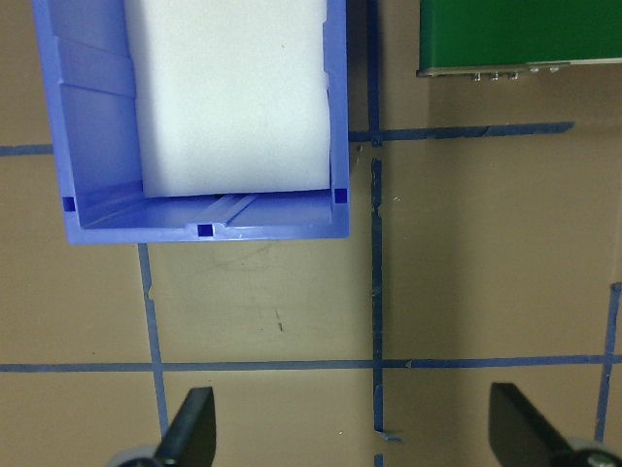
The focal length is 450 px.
Operator: Looking at this photo, what's the depth of the spot at x=528, y=344?
Robot: Roughly 46.6 cm.
Operator: What's the range from the camera to the spot at x=483, y=229?
Robot: Roughly 44.1 cm.
Operator: how far between the spot at x=581, y=194 and the spot at x=242, y=82
Robot: Roughly 33.3 cm.
Operator: How much farther away does the spot at x=213, y=274 sit than the spot at x=242, y=82?
Robot: Roughly 7.6 cm.
Operator: Depth to the spot at x=361, y=201, please.
Robot: Roughly 44.1 cm.
Operator: Any idea how far the spot at x=528, y=344 is from the spot at x=213, y=274?
Robot: Roughly 33.4 cm.
